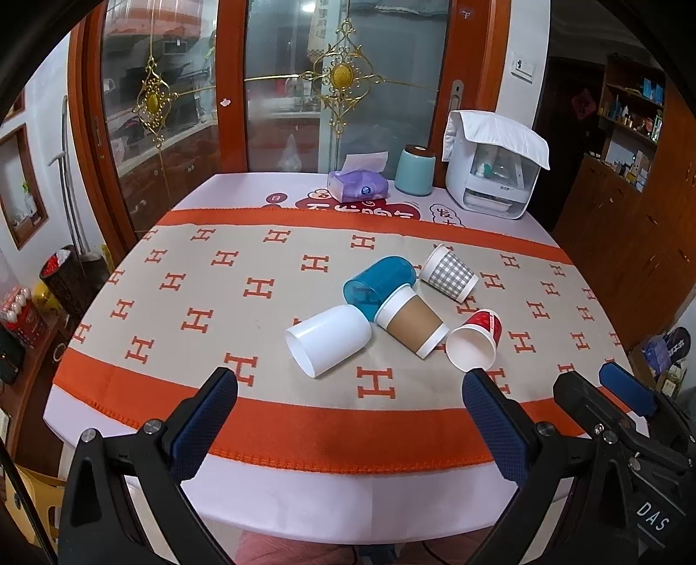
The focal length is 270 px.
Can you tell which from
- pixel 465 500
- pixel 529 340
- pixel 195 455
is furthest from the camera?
pixel 529 340

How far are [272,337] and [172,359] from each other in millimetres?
151

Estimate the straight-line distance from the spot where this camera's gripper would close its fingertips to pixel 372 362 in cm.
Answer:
21.9

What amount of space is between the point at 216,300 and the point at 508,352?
470mm

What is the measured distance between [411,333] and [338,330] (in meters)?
0.09

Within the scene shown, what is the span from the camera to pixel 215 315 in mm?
371

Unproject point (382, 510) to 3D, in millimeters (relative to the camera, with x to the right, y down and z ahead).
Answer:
(37, 224, 209)

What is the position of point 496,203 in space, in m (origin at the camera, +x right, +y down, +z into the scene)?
(0.441, -0.271, 0.670)

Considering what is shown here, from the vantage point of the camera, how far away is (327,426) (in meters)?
0.28

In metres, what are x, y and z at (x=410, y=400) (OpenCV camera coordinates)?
(0.078, 0.129, 0.305)

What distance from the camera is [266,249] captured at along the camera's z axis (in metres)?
0.49

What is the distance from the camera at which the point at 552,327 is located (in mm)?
403

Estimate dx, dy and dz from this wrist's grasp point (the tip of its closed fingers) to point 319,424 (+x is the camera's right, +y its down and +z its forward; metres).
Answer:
(-0.030, 0.111, 0.147)

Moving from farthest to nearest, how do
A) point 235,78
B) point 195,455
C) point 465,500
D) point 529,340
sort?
point 235,78 → point 529,340 → point 465,500 → point 195,455

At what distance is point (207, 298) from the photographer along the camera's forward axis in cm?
39.2

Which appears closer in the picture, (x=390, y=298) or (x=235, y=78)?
(x=390, y=298)

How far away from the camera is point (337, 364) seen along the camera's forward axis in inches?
13.17

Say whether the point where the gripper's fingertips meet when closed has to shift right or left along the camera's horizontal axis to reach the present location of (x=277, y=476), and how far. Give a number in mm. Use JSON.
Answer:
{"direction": "left", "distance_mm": 73}

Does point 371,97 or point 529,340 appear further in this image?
point 371,97

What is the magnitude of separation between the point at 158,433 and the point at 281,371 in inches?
10.39

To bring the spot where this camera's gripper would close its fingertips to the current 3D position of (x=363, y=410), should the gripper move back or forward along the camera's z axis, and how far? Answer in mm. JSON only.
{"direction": "forward", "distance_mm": 162}

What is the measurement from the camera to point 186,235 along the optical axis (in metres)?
0.51

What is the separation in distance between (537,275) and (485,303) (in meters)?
0.23

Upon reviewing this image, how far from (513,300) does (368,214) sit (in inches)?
14.91

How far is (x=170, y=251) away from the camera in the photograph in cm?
47.0

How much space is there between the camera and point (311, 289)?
425 mm
